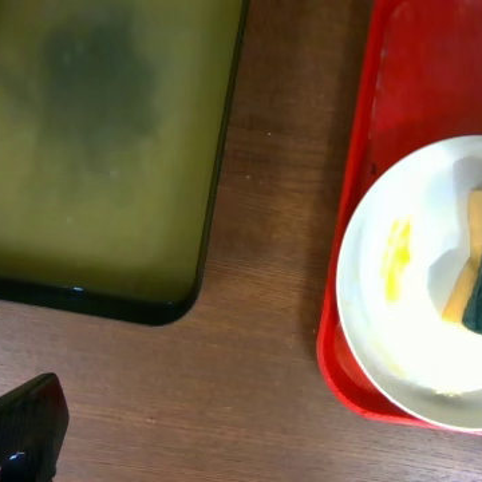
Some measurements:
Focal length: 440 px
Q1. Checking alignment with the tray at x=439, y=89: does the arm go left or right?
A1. Right.

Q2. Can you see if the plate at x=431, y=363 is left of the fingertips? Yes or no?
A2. No.

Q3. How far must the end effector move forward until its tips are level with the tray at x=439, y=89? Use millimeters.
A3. 239 millimeters.

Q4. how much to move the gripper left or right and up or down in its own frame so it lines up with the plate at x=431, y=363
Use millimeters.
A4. 101 millimeters right, 129 millimeters down.

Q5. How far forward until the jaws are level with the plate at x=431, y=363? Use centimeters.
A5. 15.6 centimeters.

